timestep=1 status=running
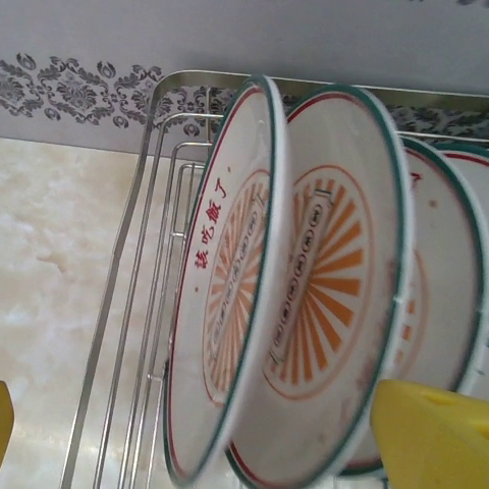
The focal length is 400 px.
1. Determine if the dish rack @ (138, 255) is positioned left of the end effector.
Yes
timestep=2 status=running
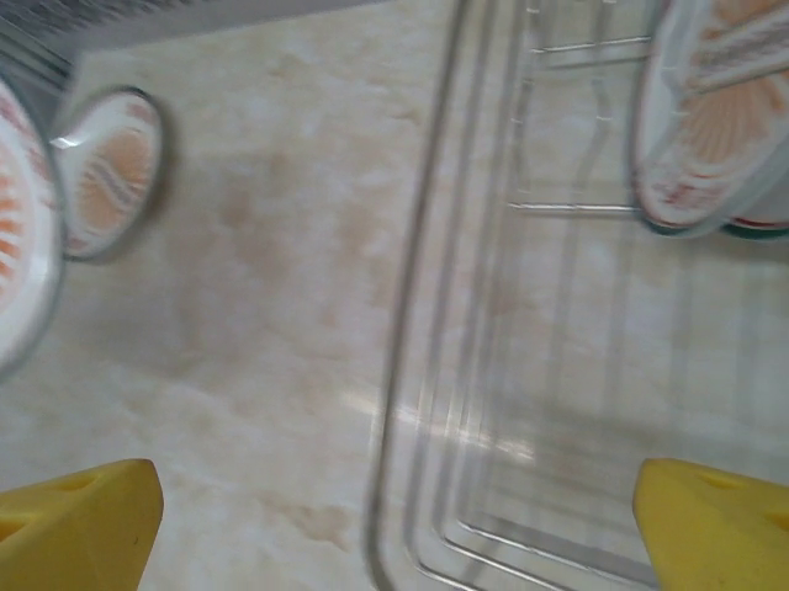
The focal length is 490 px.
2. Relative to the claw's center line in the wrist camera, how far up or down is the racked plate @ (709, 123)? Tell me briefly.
Go 5.0 cm up.
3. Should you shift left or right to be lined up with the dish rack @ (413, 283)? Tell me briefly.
Right, that's it.
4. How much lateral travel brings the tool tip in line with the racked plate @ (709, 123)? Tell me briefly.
Maybe 14.4 cm to the right.
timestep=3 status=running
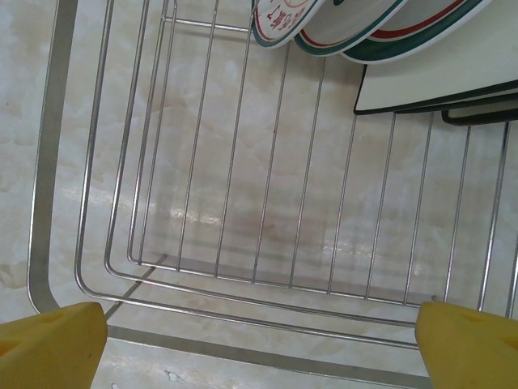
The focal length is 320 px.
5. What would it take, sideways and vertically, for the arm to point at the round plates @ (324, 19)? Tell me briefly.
Shift it 4.5 cm to the right and 8.8 cm up.
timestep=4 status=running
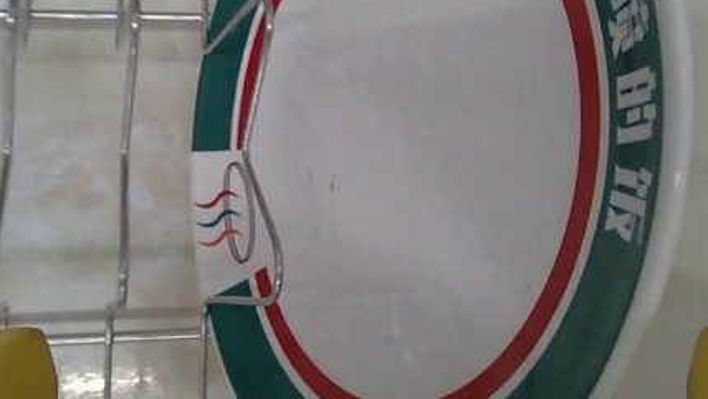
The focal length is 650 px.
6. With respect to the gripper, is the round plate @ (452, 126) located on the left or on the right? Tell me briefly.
Right!
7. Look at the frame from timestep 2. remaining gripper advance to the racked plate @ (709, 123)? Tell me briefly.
16.4 cm more.
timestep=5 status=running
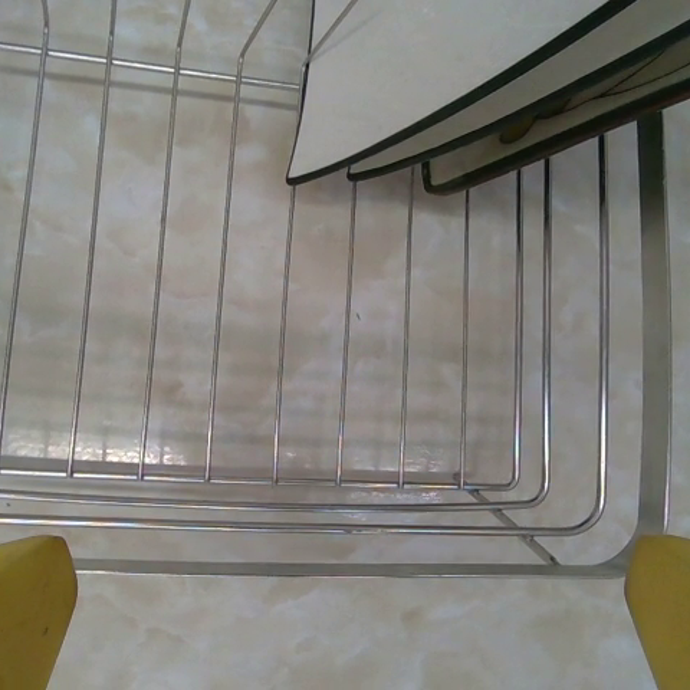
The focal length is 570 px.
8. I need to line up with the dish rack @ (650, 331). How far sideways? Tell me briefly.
Probably 11.2 cm to the right.
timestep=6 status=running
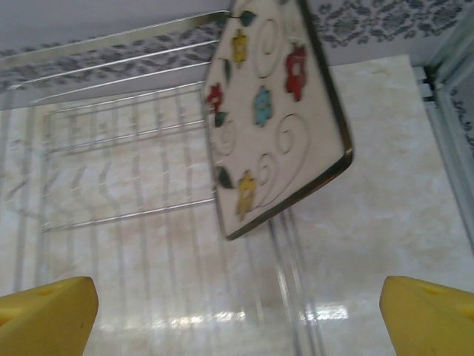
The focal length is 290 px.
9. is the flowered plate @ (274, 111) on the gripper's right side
Yes
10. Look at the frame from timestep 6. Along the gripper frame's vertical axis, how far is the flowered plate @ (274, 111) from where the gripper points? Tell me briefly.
Estimate: 2.1 cm up.
